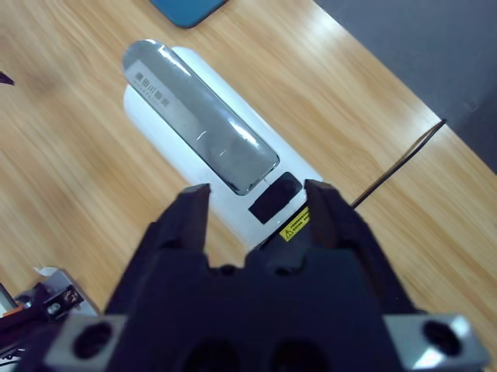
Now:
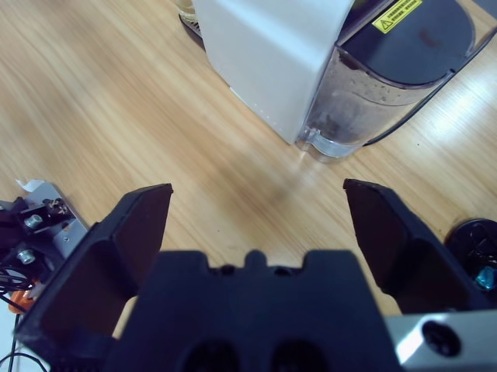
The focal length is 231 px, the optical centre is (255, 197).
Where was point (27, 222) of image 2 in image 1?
[49, 310]
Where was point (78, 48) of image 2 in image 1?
[74, 147]
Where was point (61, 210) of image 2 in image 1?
[73, 298]
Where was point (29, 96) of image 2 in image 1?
[34, 191]
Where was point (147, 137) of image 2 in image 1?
[136, 232]
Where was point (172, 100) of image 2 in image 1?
[155, 199]
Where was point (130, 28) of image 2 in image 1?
[118, 130]
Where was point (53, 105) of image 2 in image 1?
[56, 200]
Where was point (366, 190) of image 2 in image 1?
on the gripper
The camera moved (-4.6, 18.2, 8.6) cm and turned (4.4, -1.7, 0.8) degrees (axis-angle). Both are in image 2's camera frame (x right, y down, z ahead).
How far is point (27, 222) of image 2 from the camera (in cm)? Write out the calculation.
Match in image 1: (49, 310)
Lens distortion: too large to triangulate
Depth by eye ~ 26.4 cm
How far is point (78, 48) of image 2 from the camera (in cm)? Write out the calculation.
Match in image 1: (74, 147)
Lens distortion: small
Corrected for the turn = (74, 147) rotated by (-4.4, 1.7, -0.8) degrees = (87, 169)
Shift in y = 169 - 48 = 121 px
Pixels from centre = 169 - 197 = -28 px
Depth = (focal length * move down - pixels from centre * move ahead) / shift = (231 * 18.2 - (-28) * 8.6) / 121 = (4204.2 - (-240.8)) / 121 = 4445 / 121 = 36.7 cm
